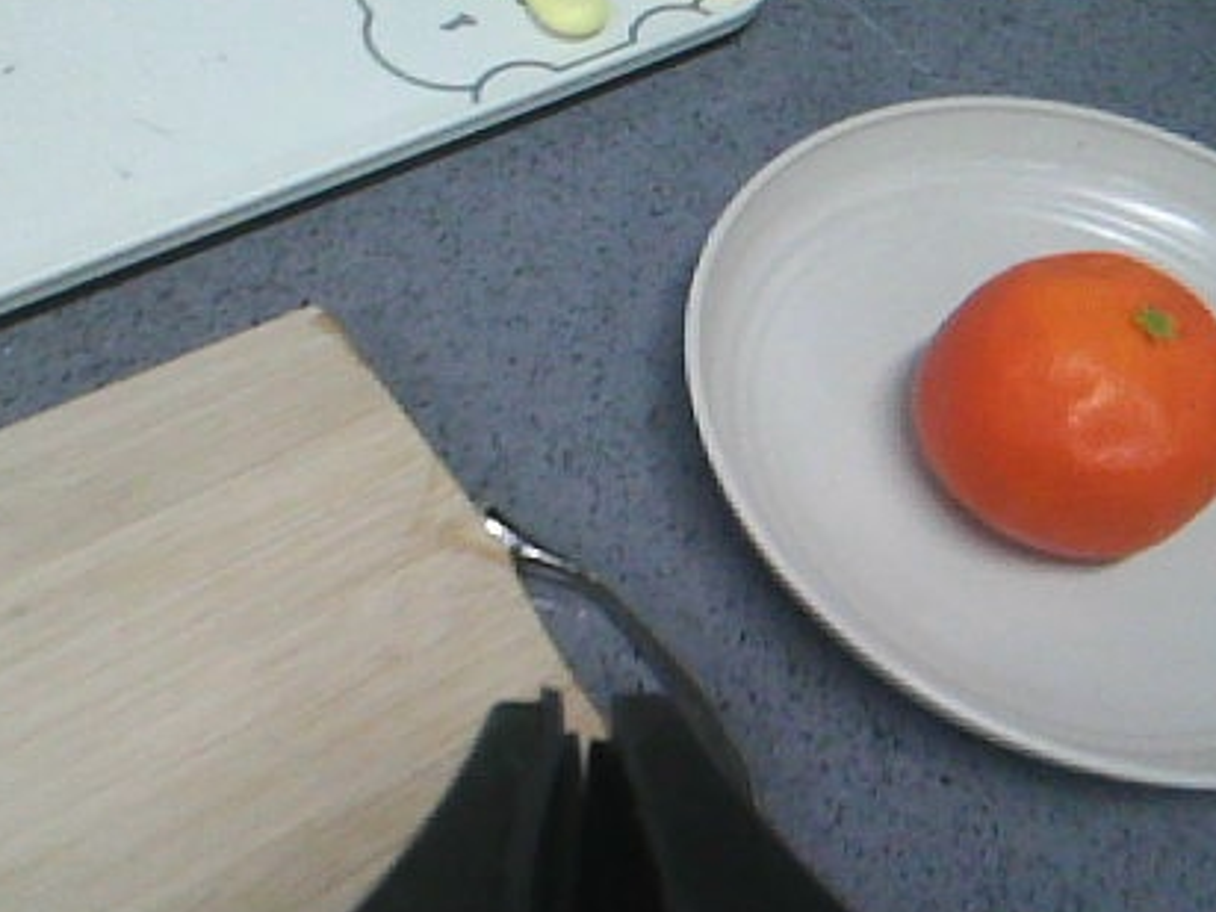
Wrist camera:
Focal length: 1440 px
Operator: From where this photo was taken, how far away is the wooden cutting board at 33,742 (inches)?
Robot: 10.7 in
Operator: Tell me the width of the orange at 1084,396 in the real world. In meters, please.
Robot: 0.068 m
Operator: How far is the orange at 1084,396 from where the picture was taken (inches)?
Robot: 12.1 in
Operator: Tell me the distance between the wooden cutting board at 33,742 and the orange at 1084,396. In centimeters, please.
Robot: 22.1 cm
